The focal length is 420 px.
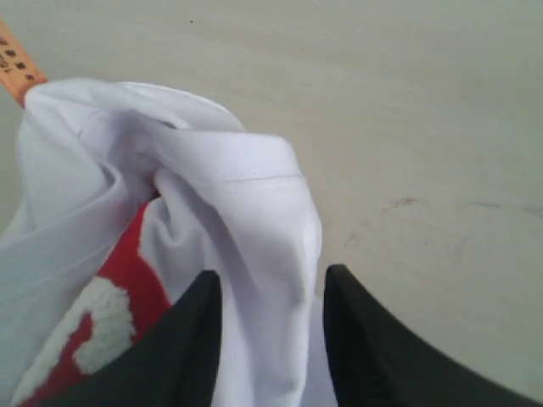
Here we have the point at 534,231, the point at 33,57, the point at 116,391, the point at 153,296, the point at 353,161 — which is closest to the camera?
the point at 116,391

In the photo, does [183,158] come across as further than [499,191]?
No

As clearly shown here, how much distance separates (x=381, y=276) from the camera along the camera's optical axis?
0.183 m

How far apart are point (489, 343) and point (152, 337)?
0.449 feet

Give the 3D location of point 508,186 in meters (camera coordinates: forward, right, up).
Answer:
(0.180, 0.102, 0.000)

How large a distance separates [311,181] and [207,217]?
0.077m

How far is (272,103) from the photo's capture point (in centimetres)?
23.3

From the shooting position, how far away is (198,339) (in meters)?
0.082

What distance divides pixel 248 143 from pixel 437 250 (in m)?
0.097

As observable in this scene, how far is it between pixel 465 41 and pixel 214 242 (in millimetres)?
163

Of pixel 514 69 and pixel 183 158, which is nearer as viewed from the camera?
pixel 183 158

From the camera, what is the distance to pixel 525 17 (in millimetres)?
204

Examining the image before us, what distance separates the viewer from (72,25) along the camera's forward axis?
0.311 metres

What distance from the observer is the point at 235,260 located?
0.143 meters

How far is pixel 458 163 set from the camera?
19.0cm

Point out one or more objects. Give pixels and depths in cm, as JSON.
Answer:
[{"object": "shirt", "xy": [229, 194], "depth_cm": 13.8}]

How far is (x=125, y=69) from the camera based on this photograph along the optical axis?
27.8cm

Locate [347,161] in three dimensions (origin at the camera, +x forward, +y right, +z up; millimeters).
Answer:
(207, 38, 12)
